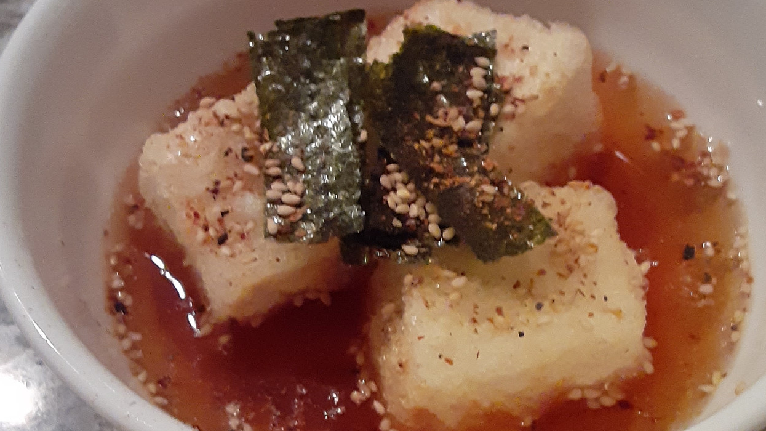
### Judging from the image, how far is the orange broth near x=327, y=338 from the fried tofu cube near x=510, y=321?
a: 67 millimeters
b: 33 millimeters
b: 33 millimeters

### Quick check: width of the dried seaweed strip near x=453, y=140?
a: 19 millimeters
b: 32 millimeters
a: 19 millimeters

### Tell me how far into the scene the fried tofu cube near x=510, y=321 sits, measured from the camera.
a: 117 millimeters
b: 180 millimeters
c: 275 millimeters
b: 180 millimeters

